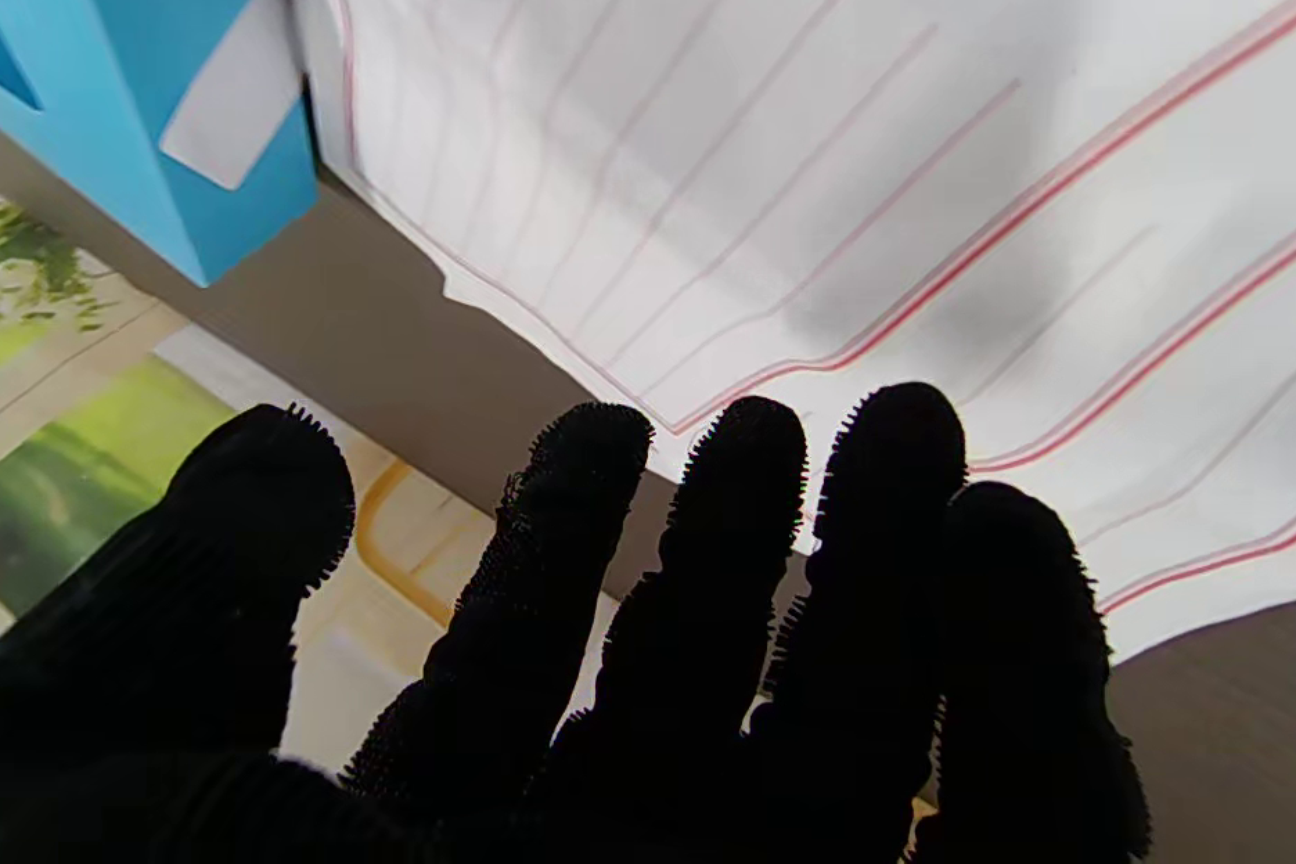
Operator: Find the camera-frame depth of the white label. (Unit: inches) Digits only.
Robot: 8.6
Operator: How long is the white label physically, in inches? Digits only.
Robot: 2.0
